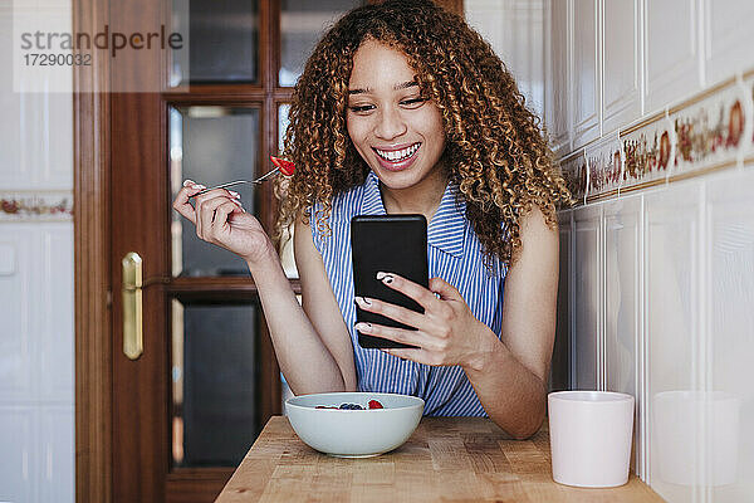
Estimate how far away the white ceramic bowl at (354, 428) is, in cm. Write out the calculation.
Edges: (286, 417), (422, 417)
Actual size ≈ 17.7 cm
Size in pixels = 422 - 286 = 136 px
Focal length ≈ 890 px
Depth = focal length · actual size / size in pixels = 890 · 17.7 / 136 = 115.8 cm
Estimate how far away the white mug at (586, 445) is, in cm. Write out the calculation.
Edges: (591, 390), (591, 488)
Actual size ≈ 11.4 cm
Size in pixels = 488 - 390 = 98 px
Depth = focal length · actual size / size in pixels = 890 · 11.4 / 98 = 103.5 cm
